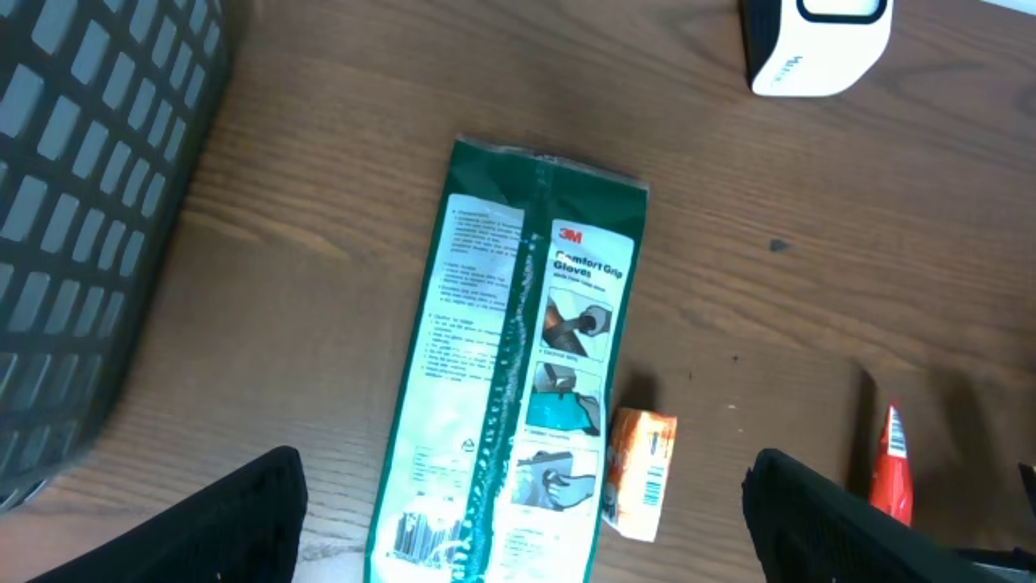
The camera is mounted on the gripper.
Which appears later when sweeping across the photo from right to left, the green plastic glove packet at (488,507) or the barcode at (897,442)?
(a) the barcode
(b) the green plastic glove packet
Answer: b
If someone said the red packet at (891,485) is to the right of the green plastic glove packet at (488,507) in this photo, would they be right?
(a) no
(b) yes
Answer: b
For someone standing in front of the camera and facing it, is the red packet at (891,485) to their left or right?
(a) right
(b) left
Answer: b
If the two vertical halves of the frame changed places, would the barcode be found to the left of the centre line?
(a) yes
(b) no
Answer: a
